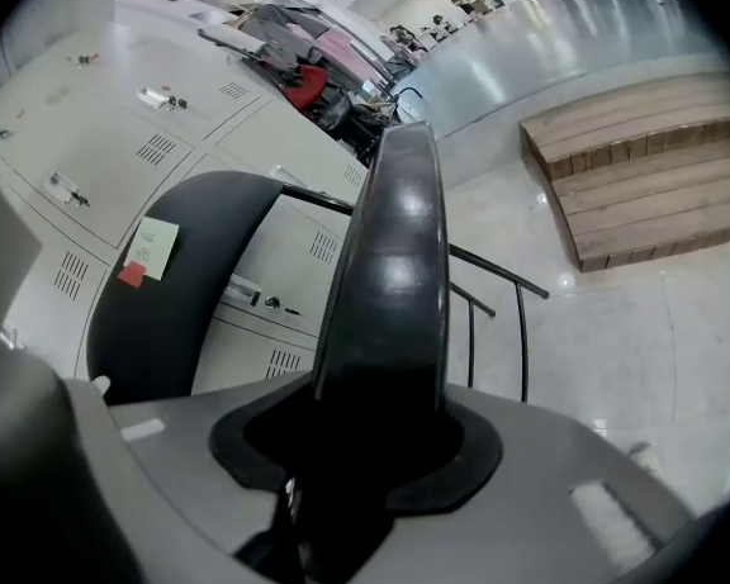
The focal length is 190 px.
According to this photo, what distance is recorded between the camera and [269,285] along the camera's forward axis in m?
0.353

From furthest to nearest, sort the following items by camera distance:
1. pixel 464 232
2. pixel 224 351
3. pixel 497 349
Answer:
pixel 464 232, pixel 497 349, pixel 224 351

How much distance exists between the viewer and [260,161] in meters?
0.350

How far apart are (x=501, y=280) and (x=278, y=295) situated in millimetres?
734

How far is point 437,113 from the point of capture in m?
0.809

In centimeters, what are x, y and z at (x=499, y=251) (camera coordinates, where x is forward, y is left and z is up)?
(68.2, -55.2, 15.9)

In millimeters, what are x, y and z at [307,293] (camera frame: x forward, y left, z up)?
(408, 126, -3)

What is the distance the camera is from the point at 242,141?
1.046 feet

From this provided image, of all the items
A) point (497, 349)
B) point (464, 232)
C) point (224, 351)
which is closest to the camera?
point (224, 351)

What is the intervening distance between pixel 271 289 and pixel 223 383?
19.8 centimetres

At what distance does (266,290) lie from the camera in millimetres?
349

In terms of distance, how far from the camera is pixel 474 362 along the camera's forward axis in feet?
1.937

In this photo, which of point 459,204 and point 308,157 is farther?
point 459,204

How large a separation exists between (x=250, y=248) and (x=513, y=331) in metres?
0.773

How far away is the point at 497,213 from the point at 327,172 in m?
0.762

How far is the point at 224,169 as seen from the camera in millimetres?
297

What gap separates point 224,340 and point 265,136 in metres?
0.481

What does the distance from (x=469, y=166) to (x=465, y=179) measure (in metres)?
0.086

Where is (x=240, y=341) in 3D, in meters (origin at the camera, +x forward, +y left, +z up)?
(0.307, 0.227, -0.093)

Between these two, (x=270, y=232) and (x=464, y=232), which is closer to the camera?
(x=270, y=232)

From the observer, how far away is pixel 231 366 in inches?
11.42

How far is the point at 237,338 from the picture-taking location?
30.4 cm

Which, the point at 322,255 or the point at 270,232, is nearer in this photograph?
the point at 270,232
